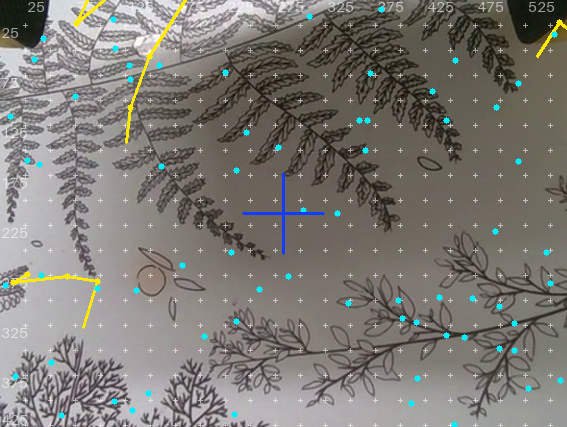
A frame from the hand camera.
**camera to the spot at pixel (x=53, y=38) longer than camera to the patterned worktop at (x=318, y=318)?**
Yes.

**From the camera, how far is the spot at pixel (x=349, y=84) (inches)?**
4.3in.

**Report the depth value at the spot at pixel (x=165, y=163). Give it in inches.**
4.7in.

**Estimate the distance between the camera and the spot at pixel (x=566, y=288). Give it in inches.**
3.7in.

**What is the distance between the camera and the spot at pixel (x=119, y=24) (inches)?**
4.9in.

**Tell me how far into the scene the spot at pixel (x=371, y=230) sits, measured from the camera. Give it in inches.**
4.2in.

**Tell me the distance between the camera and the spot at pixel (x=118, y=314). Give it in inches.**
4.7in.

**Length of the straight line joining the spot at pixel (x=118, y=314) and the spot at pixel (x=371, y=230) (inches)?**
2.5in.

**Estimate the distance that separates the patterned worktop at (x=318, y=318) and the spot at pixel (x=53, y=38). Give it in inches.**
3.9in.

